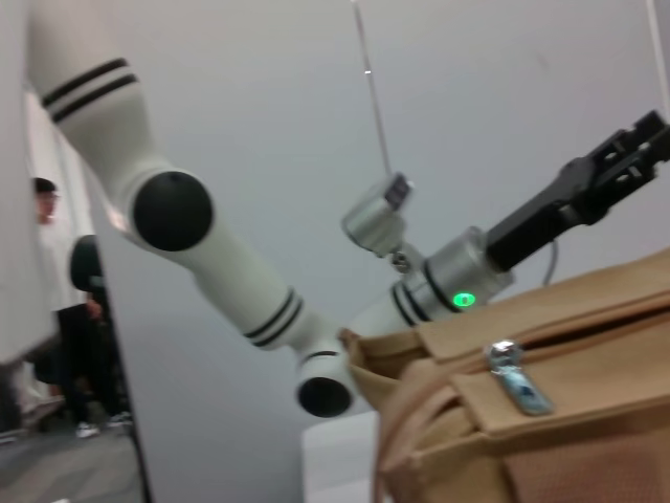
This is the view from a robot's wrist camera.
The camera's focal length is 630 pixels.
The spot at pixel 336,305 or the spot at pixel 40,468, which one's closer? spot at pixel 336,305
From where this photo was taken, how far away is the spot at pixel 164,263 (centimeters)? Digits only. 83.0
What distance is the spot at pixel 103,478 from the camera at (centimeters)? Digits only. 322.7
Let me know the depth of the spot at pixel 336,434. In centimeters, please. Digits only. 79.4
